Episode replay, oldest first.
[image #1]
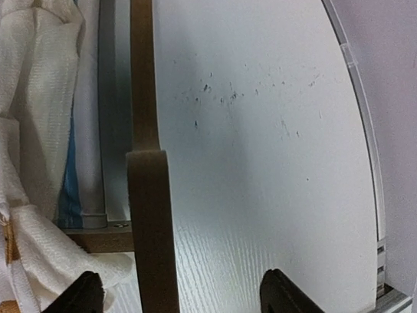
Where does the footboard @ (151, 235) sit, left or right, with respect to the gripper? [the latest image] left
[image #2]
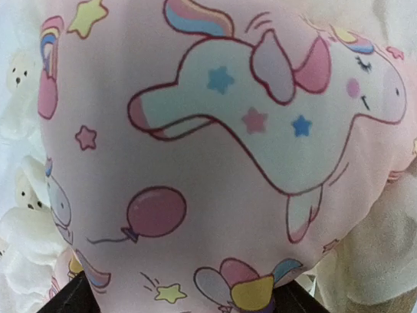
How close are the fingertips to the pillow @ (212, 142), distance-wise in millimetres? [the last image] 62
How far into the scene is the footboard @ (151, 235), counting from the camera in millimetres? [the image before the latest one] 108
